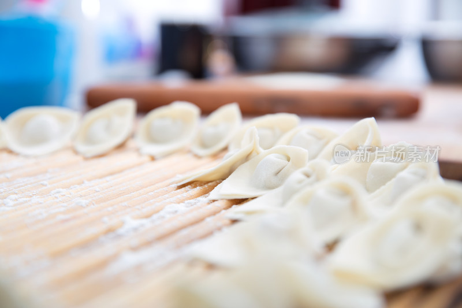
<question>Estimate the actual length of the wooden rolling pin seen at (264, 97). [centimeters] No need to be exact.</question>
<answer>~33cm.</answer>
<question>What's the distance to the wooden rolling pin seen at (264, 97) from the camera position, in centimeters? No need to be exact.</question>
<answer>~68cm.</answer>
